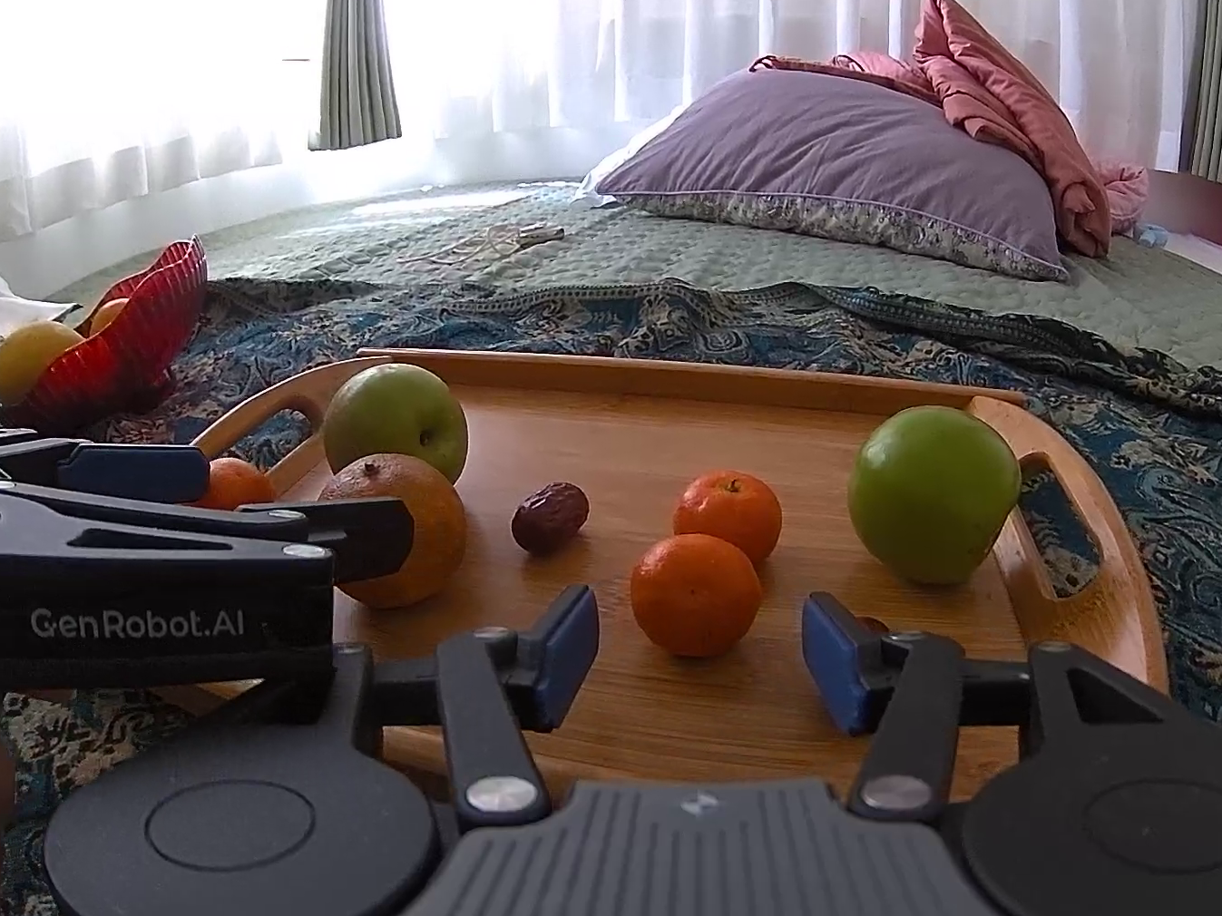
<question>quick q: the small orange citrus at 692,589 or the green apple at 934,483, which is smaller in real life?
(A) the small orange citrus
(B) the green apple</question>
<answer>(A)</answer>
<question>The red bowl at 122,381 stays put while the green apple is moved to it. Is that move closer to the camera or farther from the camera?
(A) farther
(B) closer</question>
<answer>(A)</answer>
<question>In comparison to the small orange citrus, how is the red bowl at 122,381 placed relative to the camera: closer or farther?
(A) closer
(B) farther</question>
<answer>(B)</answer>
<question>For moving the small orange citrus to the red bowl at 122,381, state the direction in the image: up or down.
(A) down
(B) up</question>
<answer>(B)</answer>
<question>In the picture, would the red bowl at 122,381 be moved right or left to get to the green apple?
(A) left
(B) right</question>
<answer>(B)</answer>
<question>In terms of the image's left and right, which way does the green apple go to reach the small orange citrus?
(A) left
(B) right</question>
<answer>(A)</answer>
